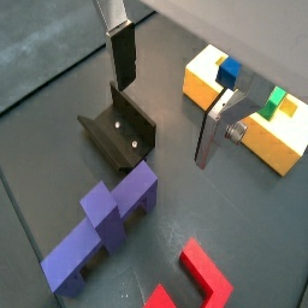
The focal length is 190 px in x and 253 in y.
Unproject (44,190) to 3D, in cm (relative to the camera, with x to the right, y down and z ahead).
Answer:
(-18.5, 4.8, 32.3)

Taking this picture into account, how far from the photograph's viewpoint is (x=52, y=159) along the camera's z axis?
1.147 feet

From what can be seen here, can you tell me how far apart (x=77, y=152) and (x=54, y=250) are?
0.167 m

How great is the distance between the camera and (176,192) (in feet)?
1.057

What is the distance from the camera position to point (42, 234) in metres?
0.292

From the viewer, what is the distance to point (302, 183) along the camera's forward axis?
328 millimetres

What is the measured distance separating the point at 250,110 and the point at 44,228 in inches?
12.37

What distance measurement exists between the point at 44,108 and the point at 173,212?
319mm

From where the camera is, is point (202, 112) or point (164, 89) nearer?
point (202, 112)

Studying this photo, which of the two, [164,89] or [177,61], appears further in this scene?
[177,61]

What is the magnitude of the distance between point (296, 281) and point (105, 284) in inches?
10.61

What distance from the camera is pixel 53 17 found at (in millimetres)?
428

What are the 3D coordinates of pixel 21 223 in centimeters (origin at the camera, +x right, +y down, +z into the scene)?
(-20.2, 8.1, 29.0)

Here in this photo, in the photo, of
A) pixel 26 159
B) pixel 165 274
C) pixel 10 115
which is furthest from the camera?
pixel 10 115

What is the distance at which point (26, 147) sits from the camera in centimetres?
36.1

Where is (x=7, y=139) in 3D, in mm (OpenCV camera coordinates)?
(-283, -22, 369)

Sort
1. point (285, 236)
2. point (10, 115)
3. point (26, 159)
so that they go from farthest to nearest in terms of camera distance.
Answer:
point (10, 115)
point (26, 159)
point (285, 236)

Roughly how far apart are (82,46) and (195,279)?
0.454 m

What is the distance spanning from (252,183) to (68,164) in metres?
0.332

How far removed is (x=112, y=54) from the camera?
150 millimetres

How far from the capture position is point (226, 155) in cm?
35.3

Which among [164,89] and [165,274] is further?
[164,89]

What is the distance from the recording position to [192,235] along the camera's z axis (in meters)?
0.291
